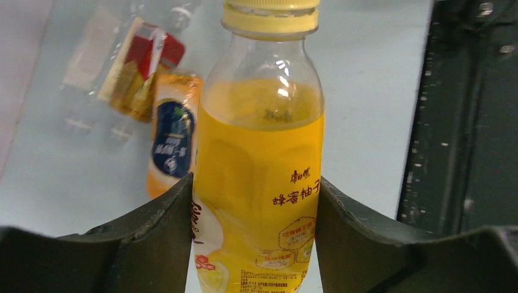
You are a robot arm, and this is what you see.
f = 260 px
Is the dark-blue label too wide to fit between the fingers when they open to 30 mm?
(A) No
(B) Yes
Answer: (B) Yes
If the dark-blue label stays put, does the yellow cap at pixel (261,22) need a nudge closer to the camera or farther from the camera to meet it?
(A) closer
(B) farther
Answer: (B) farther
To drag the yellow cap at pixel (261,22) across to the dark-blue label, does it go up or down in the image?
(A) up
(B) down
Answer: (B) down
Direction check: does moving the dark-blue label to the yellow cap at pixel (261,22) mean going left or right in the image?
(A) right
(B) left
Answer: (A) right
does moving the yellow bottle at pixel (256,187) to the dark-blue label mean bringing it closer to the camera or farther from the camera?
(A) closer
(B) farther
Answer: (B) farther
